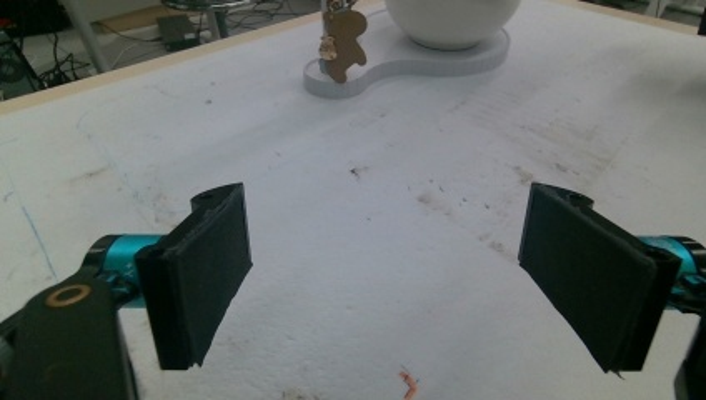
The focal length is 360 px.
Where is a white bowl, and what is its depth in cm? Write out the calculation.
Pixel: (445, 24)
Edges: (397, 25), (503, 25)
Span in the image = 503 - 397 = 106 px
Actual span: about 9.9 cm
Distance from the camera = focal length * actual span / span in the image = 360 * 9.9 / 106 = 33.6 cm
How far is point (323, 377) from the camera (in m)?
0.15
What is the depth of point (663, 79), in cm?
36.1
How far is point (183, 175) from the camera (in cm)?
24.0
